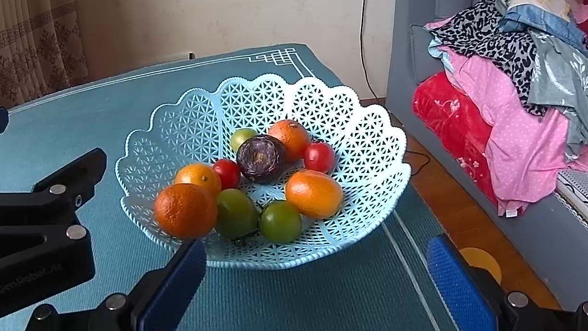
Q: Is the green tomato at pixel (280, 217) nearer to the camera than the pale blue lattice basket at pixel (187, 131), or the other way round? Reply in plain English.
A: The closer one is the green tomato.
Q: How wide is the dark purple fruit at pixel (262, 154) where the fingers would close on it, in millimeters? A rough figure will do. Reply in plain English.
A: Around 39 millimeters across.
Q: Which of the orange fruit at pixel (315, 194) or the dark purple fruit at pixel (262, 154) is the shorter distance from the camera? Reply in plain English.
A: The orange fruit is the nearer one.
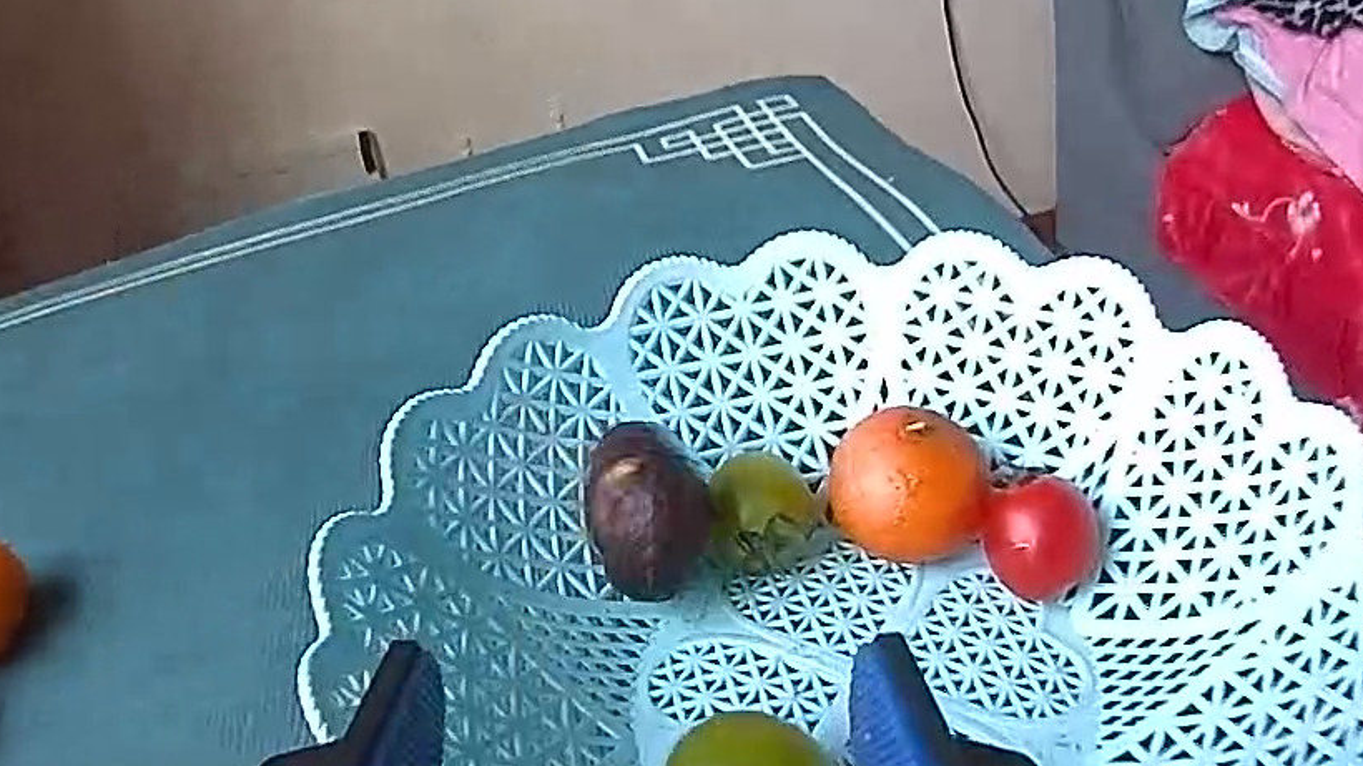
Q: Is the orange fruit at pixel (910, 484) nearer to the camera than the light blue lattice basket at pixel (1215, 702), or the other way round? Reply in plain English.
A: The closer one is the light blue lattice basket.
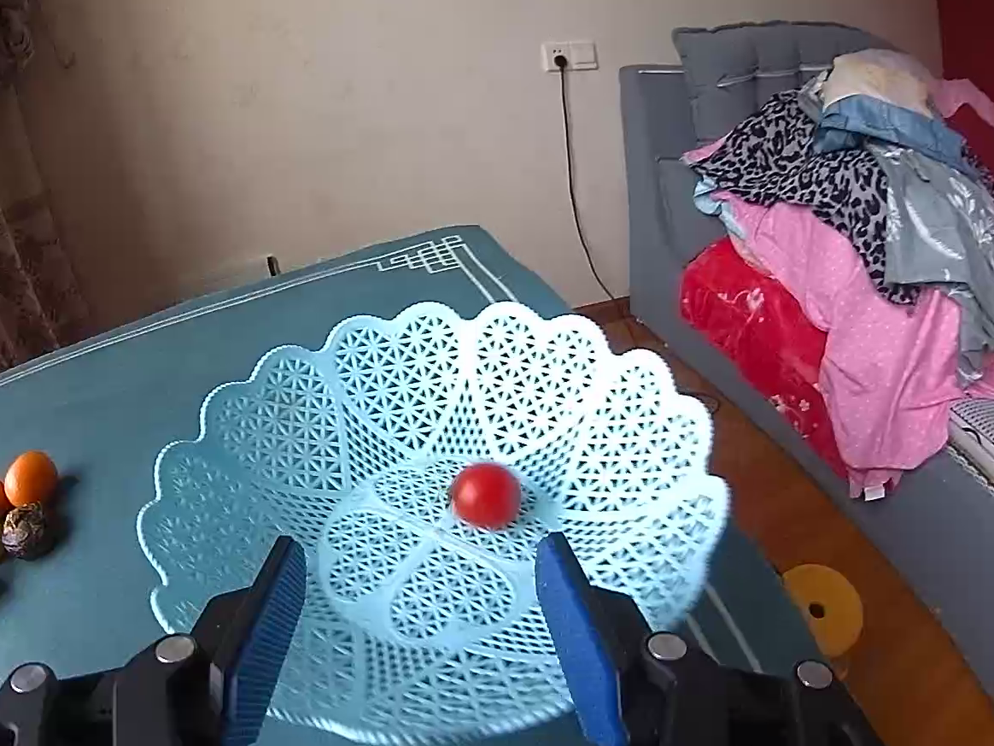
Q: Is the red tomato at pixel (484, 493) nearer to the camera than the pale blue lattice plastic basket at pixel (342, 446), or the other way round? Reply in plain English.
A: The closer one is the red tomato.
